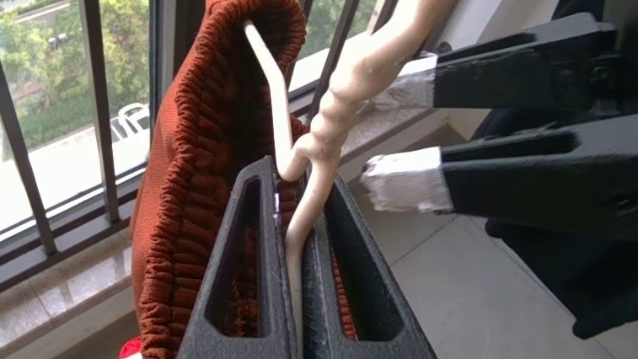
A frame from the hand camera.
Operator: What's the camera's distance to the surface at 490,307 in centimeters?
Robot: Around 134.0 cm
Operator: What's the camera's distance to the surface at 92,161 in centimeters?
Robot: Around 79.6 cm
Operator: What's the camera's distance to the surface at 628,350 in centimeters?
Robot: Around 141.4 cm
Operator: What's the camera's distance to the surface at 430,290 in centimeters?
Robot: Around 130.7 cm
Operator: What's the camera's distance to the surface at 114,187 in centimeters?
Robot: Around 80.4 cm
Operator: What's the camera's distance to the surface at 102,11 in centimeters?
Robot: Around 61.4 cm
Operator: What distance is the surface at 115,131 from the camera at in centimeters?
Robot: Around 78.6 cm
